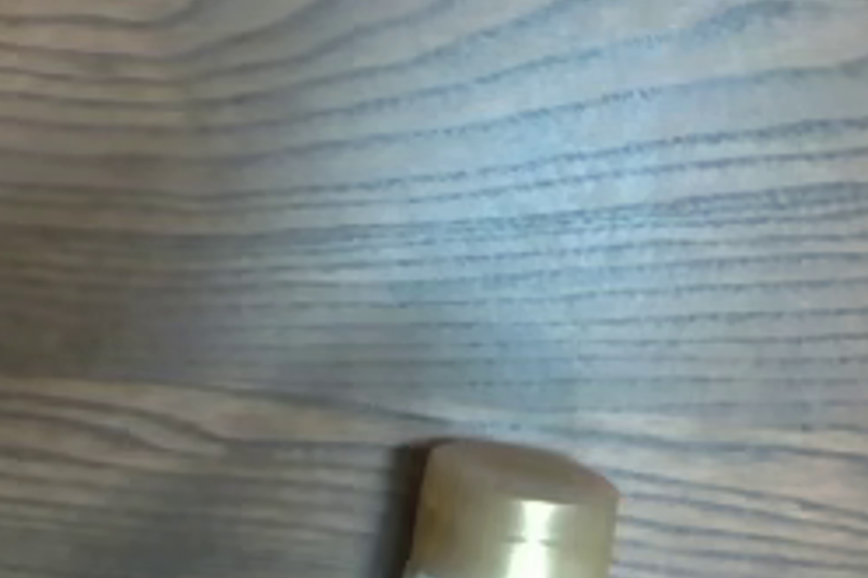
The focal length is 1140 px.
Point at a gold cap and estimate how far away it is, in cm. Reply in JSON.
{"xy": [512, 509], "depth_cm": 26.0}
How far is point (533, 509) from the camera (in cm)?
26.0
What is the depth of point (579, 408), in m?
0.31
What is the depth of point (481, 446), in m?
0.30
